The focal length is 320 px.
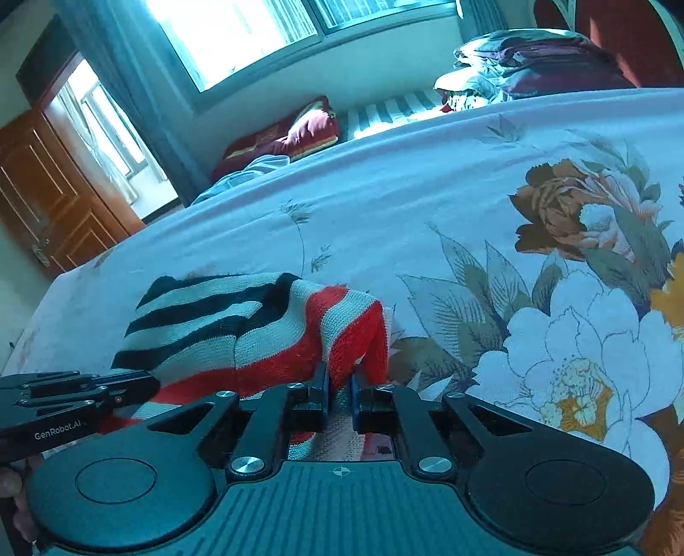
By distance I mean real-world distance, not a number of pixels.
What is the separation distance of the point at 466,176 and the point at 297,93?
162.1cm

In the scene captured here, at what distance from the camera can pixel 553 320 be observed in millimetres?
142

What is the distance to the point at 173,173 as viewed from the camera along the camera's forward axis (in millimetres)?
1661

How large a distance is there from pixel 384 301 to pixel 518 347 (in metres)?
0.09

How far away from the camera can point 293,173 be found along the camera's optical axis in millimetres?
377

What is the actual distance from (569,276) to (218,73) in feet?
6.94

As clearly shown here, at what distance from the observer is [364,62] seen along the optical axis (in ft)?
4.39

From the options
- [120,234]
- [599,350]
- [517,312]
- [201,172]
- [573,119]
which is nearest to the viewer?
[599,350]

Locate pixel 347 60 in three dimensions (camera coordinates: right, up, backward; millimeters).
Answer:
(29, 1228, -1338)

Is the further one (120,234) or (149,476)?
(120,234)

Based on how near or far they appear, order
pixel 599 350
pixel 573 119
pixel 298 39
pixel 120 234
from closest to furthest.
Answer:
pixel 599 350, pixel 573 119, pixel 298 39, pixel 120 234

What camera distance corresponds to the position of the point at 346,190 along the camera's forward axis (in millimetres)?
300

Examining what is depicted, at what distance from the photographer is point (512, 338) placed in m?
0.15

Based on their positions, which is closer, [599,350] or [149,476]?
[149,476]

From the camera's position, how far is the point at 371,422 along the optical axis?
9.0 centimetres

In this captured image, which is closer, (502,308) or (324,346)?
(324,346)

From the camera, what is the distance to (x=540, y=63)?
52.4cm

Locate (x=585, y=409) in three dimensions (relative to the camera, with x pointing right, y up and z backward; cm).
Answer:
(11.2, -5.2, -10.8)

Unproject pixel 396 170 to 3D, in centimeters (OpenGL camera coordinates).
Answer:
(5.3, 12.3, -29.2)

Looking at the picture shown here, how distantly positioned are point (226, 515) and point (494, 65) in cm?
102.2

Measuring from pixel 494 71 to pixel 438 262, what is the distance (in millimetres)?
835

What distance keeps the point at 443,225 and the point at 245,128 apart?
5.857 ft

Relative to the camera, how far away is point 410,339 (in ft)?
0.57
